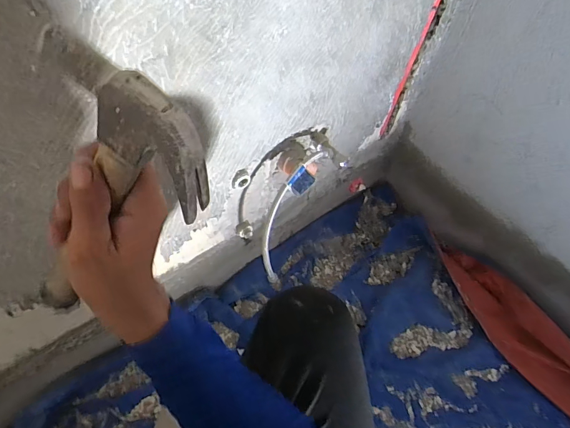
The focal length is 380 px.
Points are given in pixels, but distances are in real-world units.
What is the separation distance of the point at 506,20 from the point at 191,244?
79.1 centimetres

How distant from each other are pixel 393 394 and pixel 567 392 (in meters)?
0.454

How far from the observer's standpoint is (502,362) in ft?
3.391

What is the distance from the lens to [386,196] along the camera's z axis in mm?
1226

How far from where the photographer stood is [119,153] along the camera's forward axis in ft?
0.778

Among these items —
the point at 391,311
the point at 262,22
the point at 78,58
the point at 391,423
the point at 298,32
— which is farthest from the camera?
the point at 391,311

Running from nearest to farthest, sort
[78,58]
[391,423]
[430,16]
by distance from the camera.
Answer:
1. [78,58]
2. [430,16]
3. [391,423]

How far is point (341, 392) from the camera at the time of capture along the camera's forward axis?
44.2cm

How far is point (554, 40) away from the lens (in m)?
0.725

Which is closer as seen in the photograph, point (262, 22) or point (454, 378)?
point (262, 22)

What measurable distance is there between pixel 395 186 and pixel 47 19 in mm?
1025

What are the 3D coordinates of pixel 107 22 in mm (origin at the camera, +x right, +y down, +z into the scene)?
(-186, -201, 399)

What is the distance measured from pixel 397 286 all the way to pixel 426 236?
17.4 cm

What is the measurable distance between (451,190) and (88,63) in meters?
1.011

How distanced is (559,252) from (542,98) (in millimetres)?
502

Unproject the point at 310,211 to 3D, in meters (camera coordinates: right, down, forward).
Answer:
(0.072, -0.008, 1.086)

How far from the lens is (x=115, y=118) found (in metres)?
0.224

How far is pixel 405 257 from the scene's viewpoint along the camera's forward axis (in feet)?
3.771

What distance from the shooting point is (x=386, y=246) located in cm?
116.2

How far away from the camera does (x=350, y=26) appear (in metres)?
0.647

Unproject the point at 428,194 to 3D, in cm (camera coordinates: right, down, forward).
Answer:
(42.7, -5.7, 112.9)

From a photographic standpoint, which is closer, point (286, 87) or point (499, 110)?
point (286, 87)

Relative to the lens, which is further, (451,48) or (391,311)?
(391,311)
